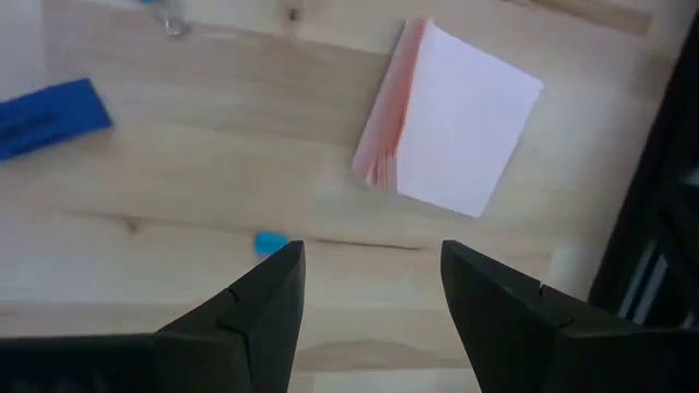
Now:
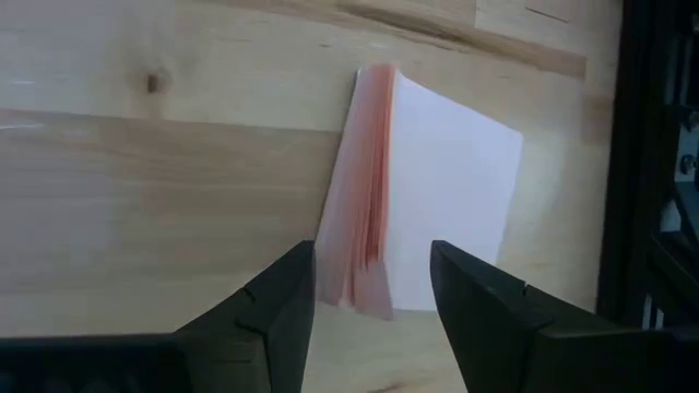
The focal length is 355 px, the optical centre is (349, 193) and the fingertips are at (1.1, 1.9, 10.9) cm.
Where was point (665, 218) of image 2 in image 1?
[691, 175]
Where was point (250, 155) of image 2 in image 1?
[340, 66]
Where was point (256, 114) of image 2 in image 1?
[347, 39]
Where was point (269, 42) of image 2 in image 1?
out of view
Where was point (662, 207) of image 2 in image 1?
[690, 167]
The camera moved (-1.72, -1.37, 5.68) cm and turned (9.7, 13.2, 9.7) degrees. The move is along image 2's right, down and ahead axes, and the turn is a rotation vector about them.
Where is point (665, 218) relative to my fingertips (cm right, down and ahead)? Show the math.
Match in image 1: (691, 175)
Lens distortion: small
Without the rotation = (691, 175) rotated by (-9.7, -13.2, -9.7) degrees = (557, 191)
Shift in x = 557 - 665 = -108 px
Pixels from centre = 557 - 349 = 208 px
Depth = (focal length × move right - pixels from centre × move ahead) / shift = (355 × (-1.72) - 208 × 5.68) / (-108) = (-610.6 - 1181.44) / (-108) = -1792.04 / (-108) = 16.6 cm
Right of the camera ≈ 15.0 cm
Down from the camera ≈ 1.2 cm
From the fingertips = (right, down, depth) - fingertips = (15.0, 1.2, 16.6) - (1.1, 1.9, 10.9) = (13.9, -0.7, 5.7) cm
If I closed now, would that point be between the fingertips? no
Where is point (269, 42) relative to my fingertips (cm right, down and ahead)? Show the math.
Match in image 1: out of view, so can't triangulate
Estimated depth ≈ 10.5 cm
Right of the camera = (x - centre x) × depth / focal length = (269 - 349) × 10.5 / 355 = -2.4 cm
Down from the camera = (y - centre y) × depth / focal length = (42 - 193) × 10.5 / 355 = -4.5 cm
From the fingertips = (right, down, depth) - fingertips = (-2.4, -4.5, 10.5) - (1.1, 1.9, 10.9) = (-3.5, -6.4, -0.4) cm
If I closed now, would that point be between the fingertips? no
